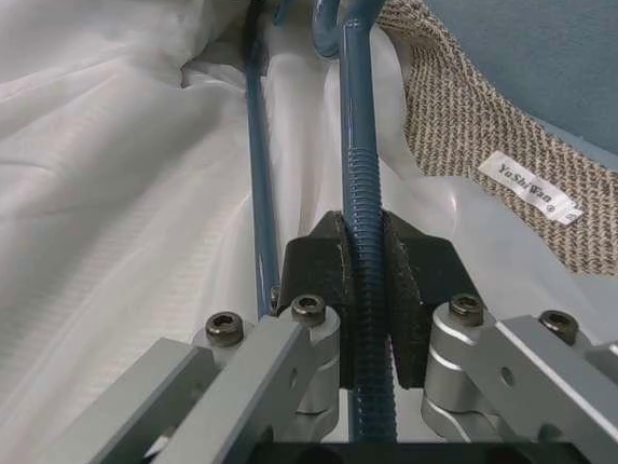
distance camera point (389, 227)
Tell me briefly. From where the picture was taken, point (389, 227) is about 15.0 centimeters away.
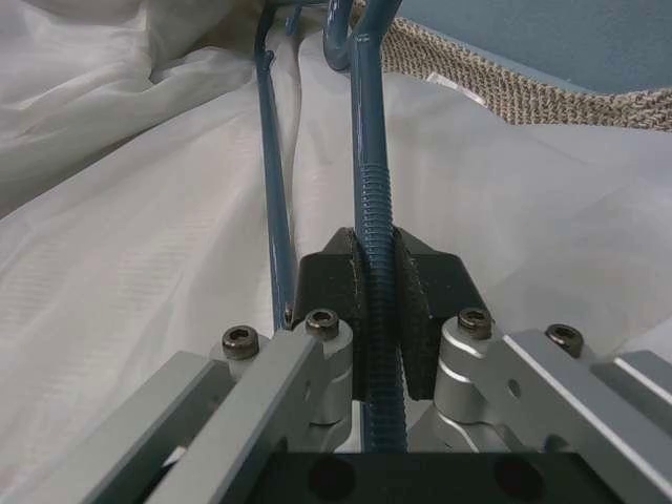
distance camera point (349, 266)
Tell me briefly. From where the picture was taken, point (349, 266) is about 13.7 centimeters away.
